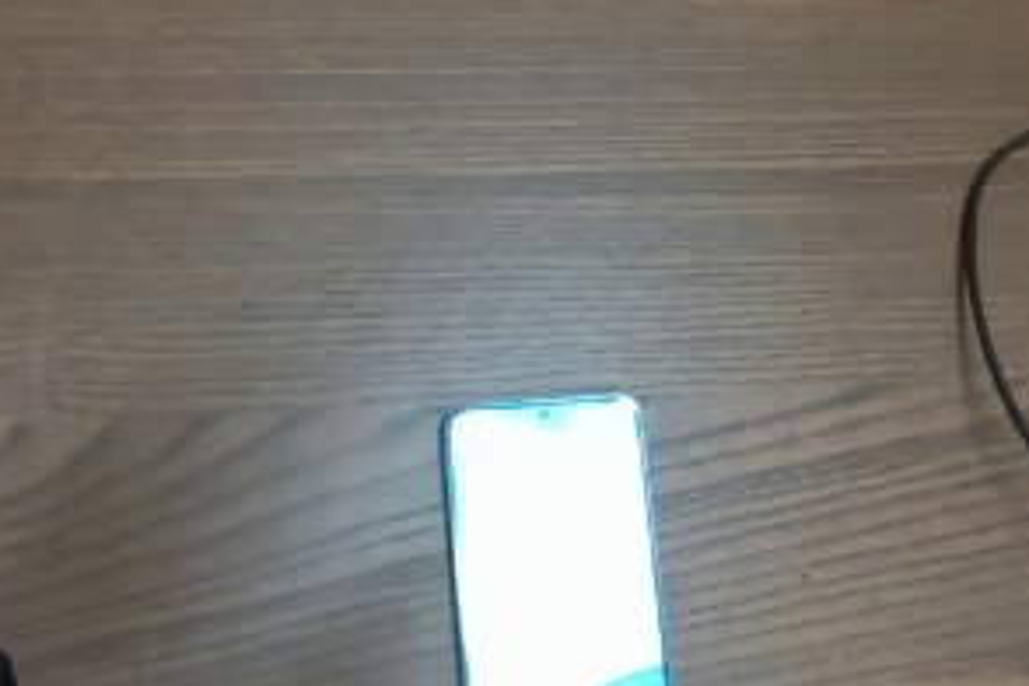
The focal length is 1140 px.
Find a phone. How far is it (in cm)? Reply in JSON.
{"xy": [558, 589], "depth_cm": 41.6}
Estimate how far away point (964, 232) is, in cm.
49.8
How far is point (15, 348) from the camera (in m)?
0.400
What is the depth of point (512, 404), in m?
0.428
